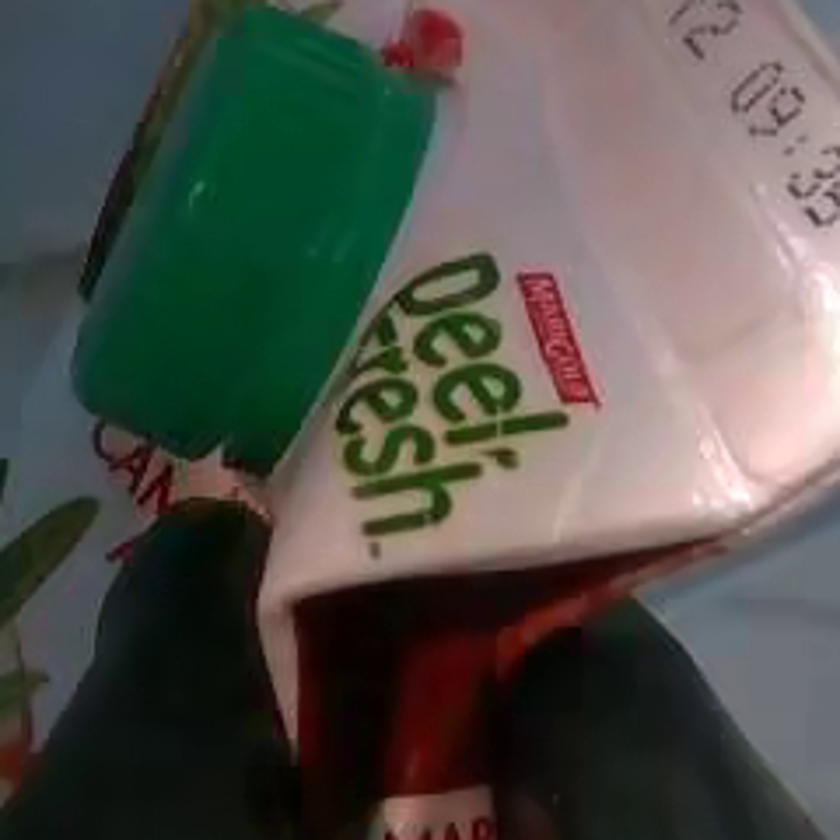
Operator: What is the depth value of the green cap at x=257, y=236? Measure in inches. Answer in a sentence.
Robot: From where the picture was taken, the green cap at x=257, y=236 is about 2.9 in away.
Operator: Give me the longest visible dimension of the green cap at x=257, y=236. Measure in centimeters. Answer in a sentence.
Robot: The span of the green cap at x=257, y=236 along its longest direction is 2.4 cm.
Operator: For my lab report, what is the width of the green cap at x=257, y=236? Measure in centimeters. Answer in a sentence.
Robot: The true width of the green cap at x=257, y=236 is 1.4 cm.
